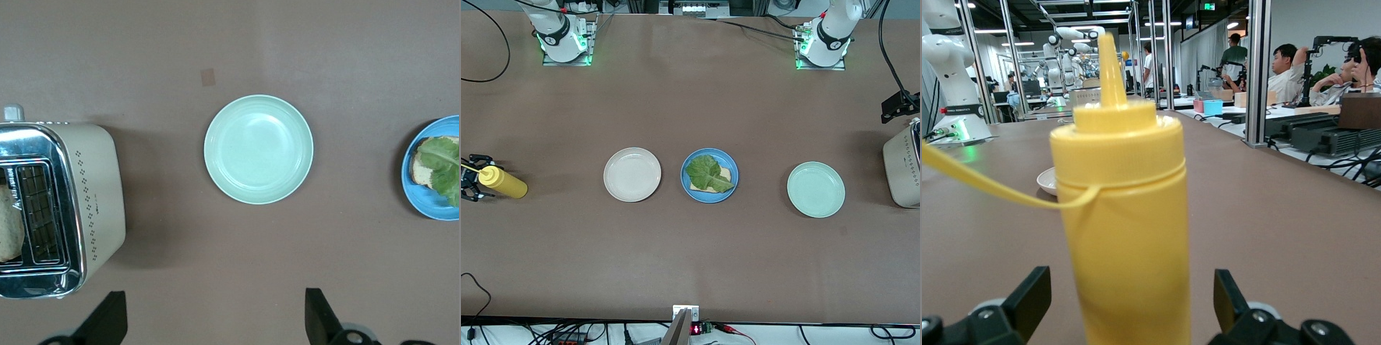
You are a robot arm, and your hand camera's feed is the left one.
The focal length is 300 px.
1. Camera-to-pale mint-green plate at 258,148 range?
56.7 cm
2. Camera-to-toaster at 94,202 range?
46.4 cm
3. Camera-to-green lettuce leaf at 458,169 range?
52.8 cm
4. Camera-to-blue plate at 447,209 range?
57.1 cm
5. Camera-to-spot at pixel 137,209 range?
59.9 cm
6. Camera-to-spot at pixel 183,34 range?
54.7 cm
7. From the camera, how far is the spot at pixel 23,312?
64.0 cm
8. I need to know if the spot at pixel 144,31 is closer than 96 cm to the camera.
Yes
